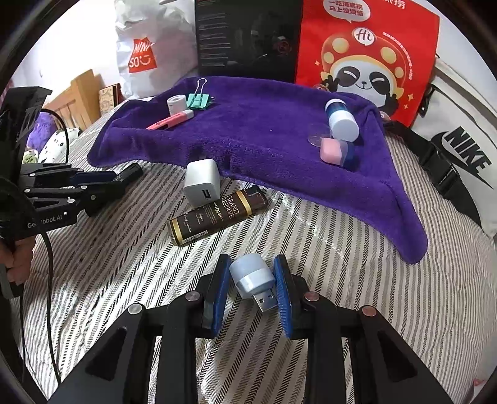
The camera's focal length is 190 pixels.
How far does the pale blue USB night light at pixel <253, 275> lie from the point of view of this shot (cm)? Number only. 9.9
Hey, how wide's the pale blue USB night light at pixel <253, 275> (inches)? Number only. 0.9
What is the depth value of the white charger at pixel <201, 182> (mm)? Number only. 135
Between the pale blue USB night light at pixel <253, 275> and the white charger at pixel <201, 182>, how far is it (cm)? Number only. 7.6
